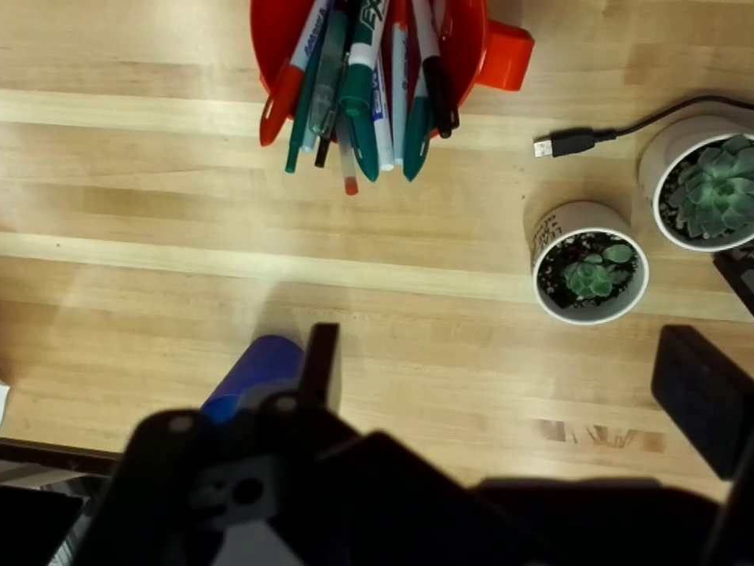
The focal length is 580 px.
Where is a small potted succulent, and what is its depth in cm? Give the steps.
Position in the image: (715, 171)
Edges: (690, 118), (744, 243)
Span in the image = √((744 - 690)² + (243 - 118)²) = 136 px
Actual span ≈ 9.2 cm
Distance from the camera = focal length · actual span / span in the image = 580 · 9.2 / 136 = 39.2 cm
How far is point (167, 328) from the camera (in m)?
0.571
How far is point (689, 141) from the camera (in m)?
0.372
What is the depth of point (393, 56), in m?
0.355
